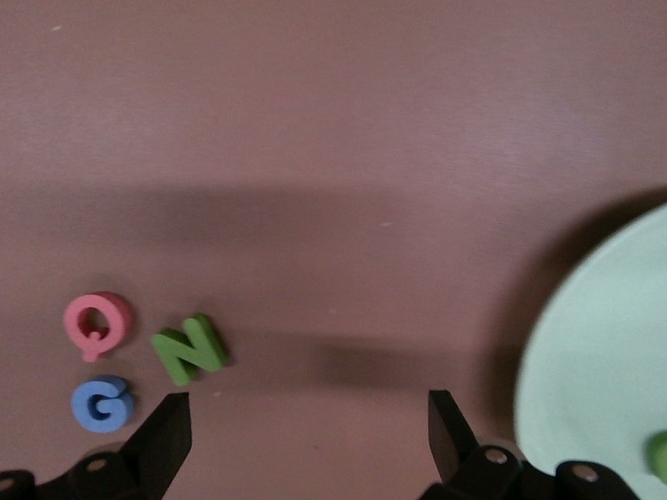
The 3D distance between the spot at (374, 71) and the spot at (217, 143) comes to 84 millimetres.
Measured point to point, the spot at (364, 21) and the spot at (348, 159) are 64 millimetres apart.
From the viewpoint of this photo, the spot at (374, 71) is 190 millimetres away.
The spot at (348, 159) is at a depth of 197 millimetres.
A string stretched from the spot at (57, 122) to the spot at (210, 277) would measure 110 millimetres.
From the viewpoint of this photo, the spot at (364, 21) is 187 millimetres away.
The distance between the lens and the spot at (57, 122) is 204 millimetres.
